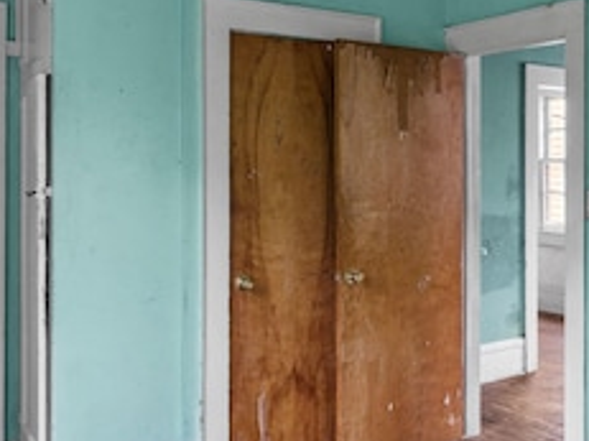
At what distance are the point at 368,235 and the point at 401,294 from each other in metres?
0.32

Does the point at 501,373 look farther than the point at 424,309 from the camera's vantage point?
Yes

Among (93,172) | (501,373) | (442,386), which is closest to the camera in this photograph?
(93,172)

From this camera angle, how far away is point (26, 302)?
3438 millimetres

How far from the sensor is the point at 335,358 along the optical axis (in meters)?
3.56

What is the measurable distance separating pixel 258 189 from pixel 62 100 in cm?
80

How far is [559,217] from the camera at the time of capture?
21.8 ft

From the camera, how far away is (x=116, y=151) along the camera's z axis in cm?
317

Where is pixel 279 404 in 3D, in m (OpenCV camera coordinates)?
(-0.03, 0.75, 3.52)

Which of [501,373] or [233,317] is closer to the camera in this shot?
[233,317]

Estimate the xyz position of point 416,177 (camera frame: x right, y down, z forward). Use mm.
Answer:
(555, -194, 3594)

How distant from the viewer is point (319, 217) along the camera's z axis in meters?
3.53

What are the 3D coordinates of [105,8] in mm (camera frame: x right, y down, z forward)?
(-654, -774, 3105)

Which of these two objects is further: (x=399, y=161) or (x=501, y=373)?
(x=501, y=373)

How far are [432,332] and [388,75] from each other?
1186 mm

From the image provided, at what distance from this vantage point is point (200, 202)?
3.34m

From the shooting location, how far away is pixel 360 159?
344cm

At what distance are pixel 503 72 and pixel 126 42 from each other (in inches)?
108

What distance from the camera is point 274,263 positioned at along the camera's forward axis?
3.47 metres

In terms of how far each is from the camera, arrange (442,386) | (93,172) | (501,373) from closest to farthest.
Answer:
(93,172) → (442,386) → (501,373)

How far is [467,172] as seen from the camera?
3.83m

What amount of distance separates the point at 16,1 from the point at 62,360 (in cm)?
142

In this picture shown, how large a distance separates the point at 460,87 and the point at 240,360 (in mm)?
1543
